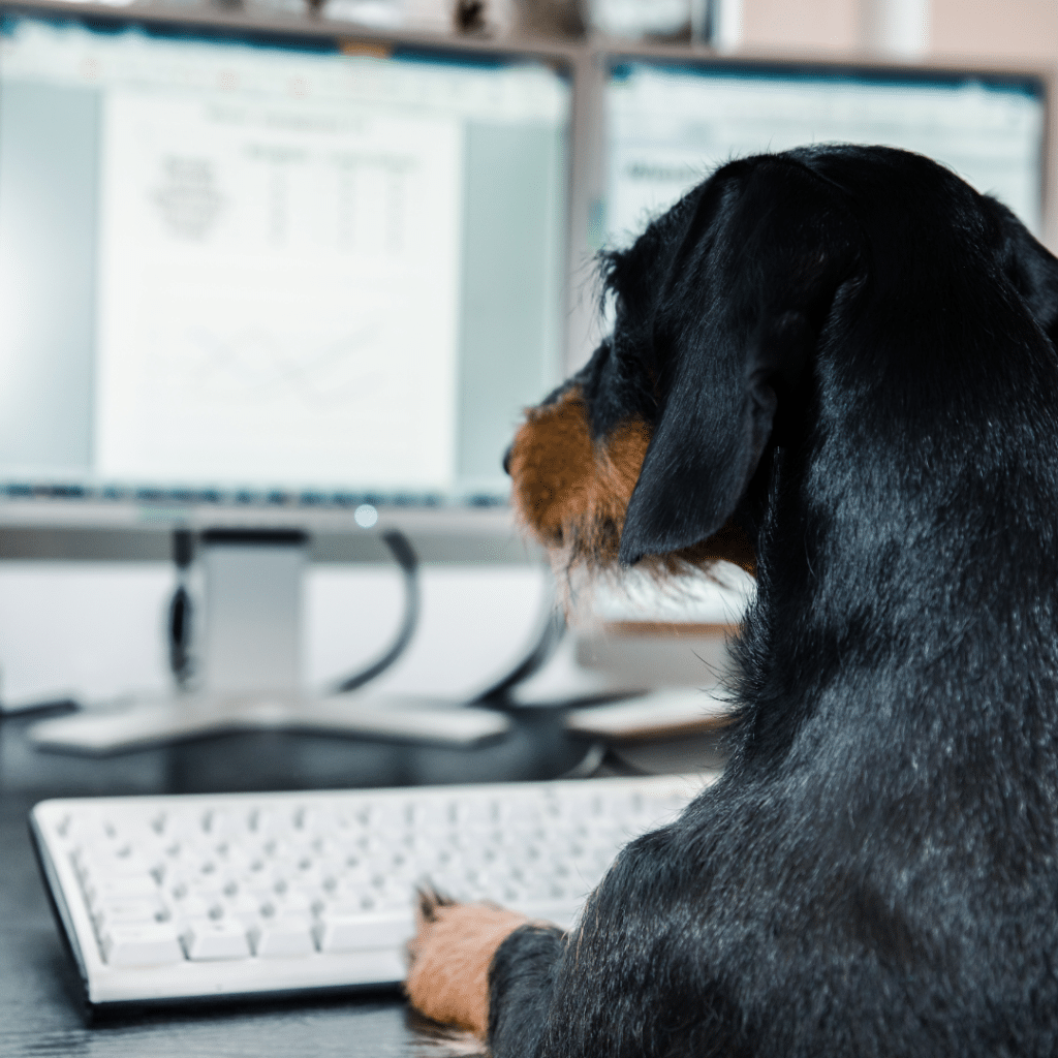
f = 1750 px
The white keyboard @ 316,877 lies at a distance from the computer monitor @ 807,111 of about 555 mm.
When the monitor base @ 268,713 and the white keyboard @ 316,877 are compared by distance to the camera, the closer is the white keyboard.
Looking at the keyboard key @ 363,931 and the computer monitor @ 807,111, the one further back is the computer monitor.
